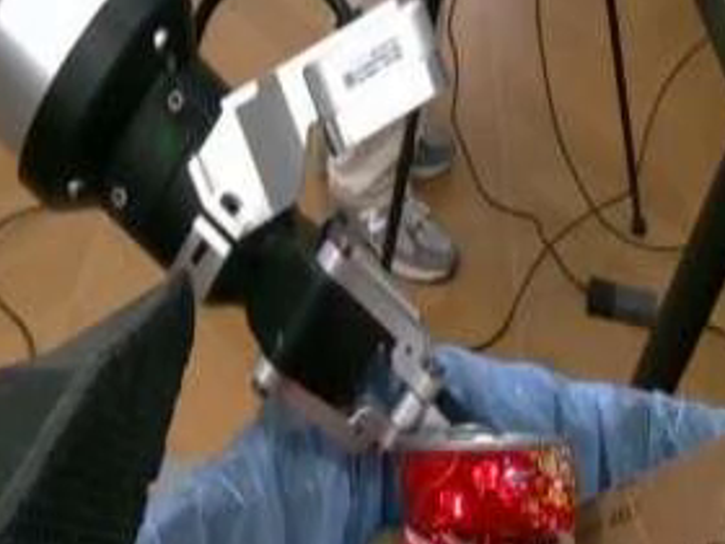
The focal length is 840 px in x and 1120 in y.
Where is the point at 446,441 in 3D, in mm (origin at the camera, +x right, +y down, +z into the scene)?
(25, 37, 241)

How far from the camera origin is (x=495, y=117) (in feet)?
6.009

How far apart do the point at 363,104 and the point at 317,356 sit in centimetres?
6.0

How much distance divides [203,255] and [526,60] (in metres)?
1.815

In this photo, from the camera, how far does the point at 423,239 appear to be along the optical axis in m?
1.480

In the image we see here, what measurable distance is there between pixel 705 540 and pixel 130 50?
0.605ft

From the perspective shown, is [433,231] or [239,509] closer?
[239,509]

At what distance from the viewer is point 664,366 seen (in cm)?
80.9

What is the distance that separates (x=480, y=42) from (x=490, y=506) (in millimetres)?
1882

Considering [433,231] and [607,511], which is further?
[433,231]

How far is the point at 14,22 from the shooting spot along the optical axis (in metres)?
0.251

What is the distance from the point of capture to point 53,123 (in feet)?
0.831

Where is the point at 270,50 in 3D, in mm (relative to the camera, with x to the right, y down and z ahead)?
(-200, -376, 1944)

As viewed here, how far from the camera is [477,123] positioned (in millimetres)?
1820

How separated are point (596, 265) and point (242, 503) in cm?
140.3

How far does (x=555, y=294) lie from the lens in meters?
1.524

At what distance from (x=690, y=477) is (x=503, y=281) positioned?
1.358 m

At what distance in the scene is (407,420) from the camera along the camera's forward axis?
0.263 m

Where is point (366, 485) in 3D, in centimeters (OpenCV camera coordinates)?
(0.2, 5.2, 27.6)

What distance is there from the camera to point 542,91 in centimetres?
190.4
